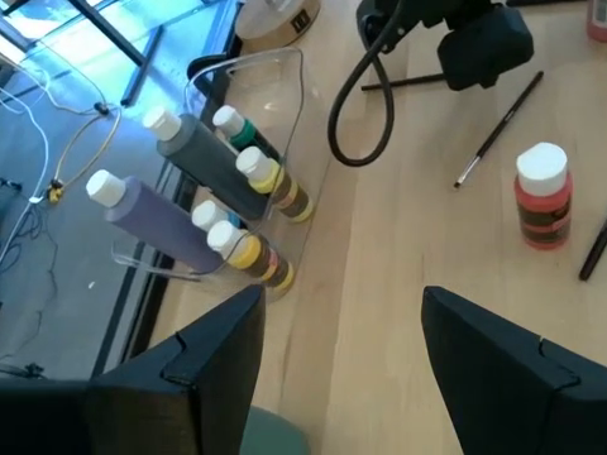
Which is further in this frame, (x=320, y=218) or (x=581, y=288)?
(x=320, y=218)

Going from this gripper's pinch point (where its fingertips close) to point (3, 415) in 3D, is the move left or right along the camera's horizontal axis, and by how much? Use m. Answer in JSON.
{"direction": "left", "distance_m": 0.037}

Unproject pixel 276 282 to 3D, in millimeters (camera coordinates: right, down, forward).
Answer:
(-26, 54, 399)

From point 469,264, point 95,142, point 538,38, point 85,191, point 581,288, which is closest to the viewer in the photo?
point 581,288

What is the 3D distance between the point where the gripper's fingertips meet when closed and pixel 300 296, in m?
0.300

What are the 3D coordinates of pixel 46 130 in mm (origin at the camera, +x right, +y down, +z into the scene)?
(-2015, -758, 3193)

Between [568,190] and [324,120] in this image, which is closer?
[568,190]

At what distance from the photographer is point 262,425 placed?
0.935 feet

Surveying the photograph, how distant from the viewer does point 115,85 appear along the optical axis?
294.7 cm

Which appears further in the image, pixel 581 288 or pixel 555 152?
pixel 581 288

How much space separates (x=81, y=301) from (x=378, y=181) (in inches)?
77.95

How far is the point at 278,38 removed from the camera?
608mm

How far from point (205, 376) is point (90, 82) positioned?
3.752 meters

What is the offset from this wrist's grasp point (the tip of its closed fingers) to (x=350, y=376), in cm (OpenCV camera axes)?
(3.0, 10.5, 23.5)

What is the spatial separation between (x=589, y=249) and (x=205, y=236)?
13.67 inches

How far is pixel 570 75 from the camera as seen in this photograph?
0.372 m

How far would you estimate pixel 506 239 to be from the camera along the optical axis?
13.13 inches

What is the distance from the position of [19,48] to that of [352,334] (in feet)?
16.209

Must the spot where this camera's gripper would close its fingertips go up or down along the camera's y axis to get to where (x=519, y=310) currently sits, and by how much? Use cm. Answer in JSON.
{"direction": "down", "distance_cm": 4.2}

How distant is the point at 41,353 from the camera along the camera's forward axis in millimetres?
1948

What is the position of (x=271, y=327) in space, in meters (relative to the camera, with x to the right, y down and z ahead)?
(-0.032, 0.099, 0.404)

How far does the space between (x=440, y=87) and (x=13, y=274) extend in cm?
275.9

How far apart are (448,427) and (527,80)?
323 mm

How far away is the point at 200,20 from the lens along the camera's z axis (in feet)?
9.111

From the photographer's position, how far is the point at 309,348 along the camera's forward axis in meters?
0.374

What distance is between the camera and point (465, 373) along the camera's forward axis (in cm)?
8.2

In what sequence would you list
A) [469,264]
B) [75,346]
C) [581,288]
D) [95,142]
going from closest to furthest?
[581,288] < [469,264] < [75,346] < [95,142]
